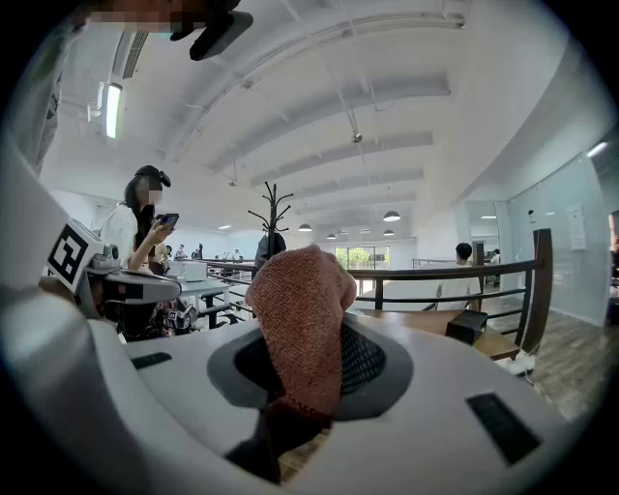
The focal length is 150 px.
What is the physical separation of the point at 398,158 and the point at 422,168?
1.022m

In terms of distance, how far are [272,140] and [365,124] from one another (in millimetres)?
2089

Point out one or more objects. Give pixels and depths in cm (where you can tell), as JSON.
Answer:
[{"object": "phone", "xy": [168, 219]}, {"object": "cloth", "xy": [301, 313], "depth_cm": 6.9}]

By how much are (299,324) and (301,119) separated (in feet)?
11.430

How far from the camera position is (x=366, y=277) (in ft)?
3.706

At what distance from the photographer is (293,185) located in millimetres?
5216

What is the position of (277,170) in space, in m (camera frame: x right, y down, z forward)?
(-1.132, -2.356, 4.418)

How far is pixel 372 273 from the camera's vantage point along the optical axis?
1119 millimetres

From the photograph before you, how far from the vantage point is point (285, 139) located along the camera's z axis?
119.46 inches

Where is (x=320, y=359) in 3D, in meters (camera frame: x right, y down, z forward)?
(0.005, 0.063, 0.067)

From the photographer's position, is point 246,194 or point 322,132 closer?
point 322,132

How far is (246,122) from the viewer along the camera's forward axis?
240.6cm

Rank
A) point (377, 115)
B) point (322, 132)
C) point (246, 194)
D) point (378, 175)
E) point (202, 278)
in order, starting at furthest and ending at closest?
point (246, 194) > point (378, 175) > point (322, 132) > point (377, 115) > point (202, 278)

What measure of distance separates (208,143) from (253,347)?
4350 millimetres

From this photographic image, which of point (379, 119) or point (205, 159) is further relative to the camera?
point (205, 159)

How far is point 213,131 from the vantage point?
2.379 m

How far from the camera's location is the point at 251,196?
557.7cm

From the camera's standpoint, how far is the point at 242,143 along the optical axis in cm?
301.5
